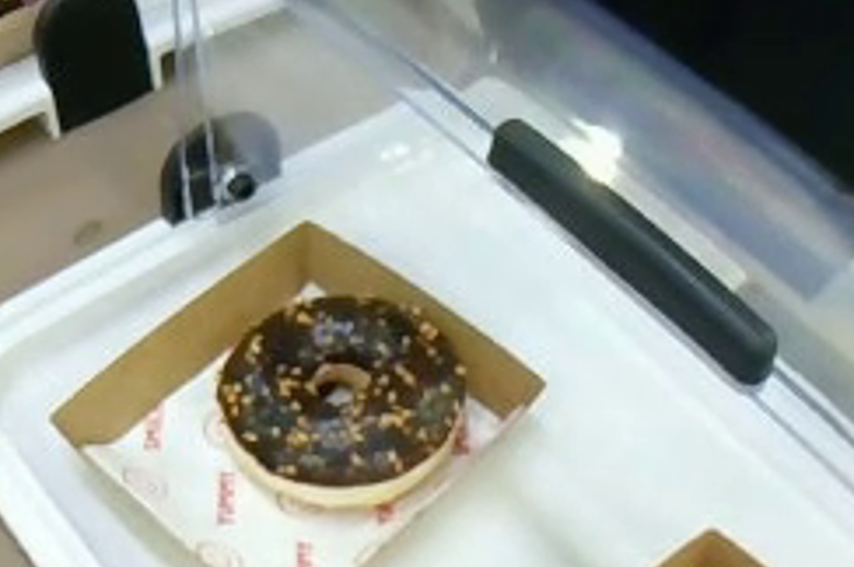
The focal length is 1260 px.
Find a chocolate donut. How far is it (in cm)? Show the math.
Pixel: (344, 390)
Opposite edges: (218, 402), (463, 402)
Span in pixels = 463 - 218 = 245 px
True span ~ 9.3 cm
Depth = focal length * true span / span in pixels = 1260 * 9.3 / 245 = 47.8 cm
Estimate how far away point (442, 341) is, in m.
0.492
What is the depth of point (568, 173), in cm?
30.2
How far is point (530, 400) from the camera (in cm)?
48.4
